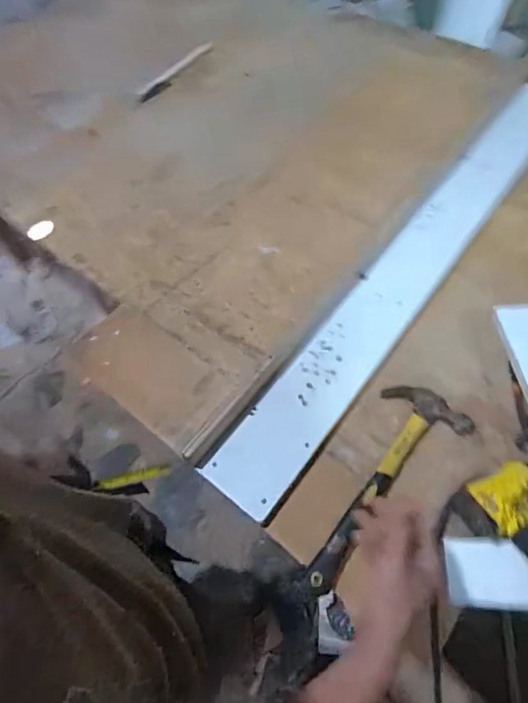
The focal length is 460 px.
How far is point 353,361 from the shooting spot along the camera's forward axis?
755 millimetres

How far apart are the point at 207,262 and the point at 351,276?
0.293 meters

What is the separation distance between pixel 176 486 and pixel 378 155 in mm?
1160

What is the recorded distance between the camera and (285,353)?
78.3 centimetres

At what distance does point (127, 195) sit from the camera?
109.9cm

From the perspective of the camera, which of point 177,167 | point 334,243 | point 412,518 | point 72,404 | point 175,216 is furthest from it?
point 72,404

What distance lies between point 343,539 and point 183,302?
50.0cm

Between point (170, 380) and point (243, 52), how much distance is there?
110.9 cm

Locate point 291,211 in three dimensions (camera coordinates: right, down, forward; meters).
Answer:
(0.059, -0.300, 0.971)

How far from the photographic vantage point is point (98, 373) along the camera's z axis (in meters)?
0.814

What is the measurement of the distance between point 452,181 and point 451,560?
744mm

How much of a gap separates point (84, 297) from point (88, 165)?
0.960 m

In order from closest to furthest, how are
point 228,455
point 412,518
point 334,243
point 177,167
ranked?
point 412,518
point 228,455
point 334,243
point 177,167

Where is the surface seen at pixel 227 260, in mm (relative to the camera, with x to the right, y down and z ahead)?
(-73, -185, 931)

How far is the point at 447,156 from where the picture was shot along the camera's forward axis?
3.184 feet

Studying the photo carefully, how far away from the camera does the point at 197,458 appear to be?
0.695m

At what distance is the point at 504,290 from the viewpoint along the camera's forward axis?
83.3cm

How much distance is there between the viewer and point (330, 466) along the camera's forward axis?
703mm

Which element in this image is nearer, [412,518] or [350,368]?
[412,518]

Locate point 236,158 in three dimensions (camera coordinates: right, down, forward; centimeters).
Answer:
(-6.7, -47.6, 111.2)

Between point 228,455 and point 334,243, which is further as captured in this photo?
point 334,243

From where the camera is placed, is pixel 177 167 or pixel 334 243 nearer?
pixel 334 243

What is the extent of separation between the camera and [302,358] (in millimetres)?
767
